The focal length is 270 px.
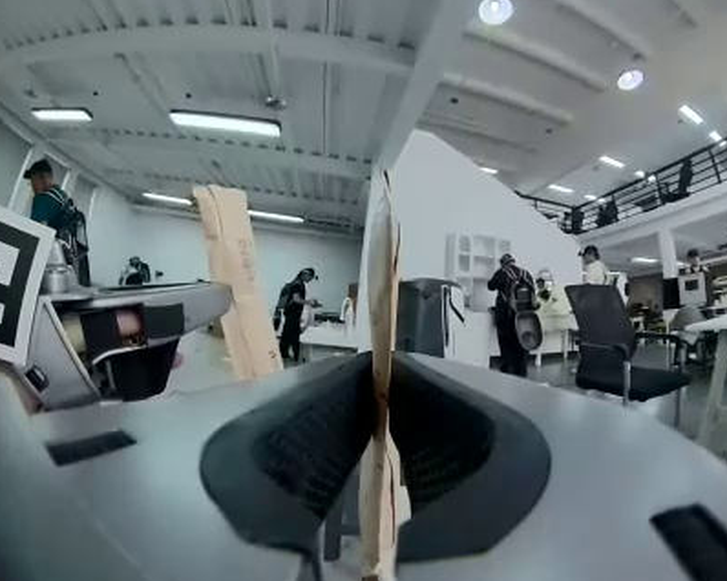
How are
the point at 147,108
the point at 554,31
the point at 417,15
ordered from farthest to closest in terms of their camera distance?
the point at 554,31
the point at 147,108
the point at 417,15

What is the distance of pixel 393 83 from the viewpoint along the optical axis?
179.0 centimetres

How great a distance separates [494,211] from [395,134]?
8.253 feet

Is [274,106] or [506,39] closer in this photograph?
[274,106]

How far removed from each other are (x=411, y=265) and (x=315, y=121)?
7.134ft

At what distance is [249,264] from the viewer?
0.238 metres

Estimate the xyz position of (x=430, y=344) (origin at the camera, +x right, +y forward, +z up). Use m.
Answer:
(0.578, 2.441, -0.486)

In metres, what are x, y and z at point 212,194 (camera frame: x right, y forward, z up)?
(-0.130, 0.212, 0.076)

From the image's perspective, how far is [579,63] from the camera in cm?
367.8

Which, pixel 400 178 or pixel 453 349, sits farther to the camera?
pixel 400 178

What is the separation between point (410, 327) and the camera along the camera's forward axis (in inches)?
98.74

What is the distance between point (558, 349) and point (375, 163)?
13.475 feet

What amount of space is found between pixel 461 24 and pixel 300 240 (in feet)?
14.524

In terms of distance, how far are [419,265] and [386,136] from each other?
1843mm

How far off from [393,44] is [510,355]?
11.189 ft

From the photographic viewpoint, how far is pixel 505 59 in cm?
415.4

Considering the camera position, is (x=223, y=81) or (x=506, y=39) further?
(x=506, y=39)

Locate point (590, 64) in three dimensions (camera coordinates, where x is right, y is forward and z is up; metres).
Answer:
(5.086, 3.611, 4.714)

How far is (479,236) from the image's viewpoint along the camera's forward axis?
12.462 feet

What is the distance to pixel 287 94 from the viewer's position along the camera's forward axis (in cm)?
211.9

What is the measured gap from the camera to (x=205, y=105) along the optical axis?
7.559 feet

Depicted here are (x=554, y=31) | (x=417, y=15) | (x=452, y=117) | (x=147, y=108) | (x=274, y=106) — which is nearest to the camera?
(x=417, y=15)

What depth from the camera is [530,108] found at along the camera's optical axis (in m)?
5.184
